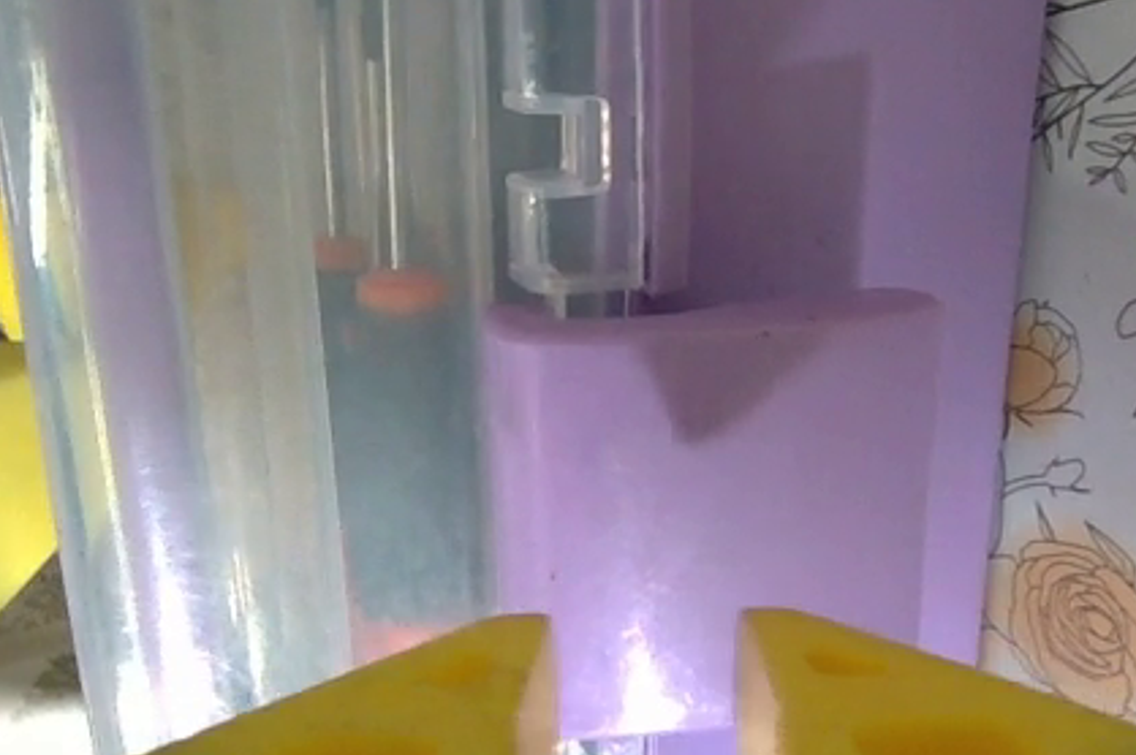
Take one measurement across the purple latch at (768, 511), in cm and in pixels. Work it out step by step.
Real size ≈ 4.7 cm
Edges: (492, 526), (926, 504)
Apparent size = √((926 - 492)² + (526 - 504)²) = 435 px
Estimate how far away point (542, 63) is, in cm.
10.6
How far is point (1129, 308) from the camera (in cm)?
14.3
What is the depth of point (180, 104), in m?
0.104
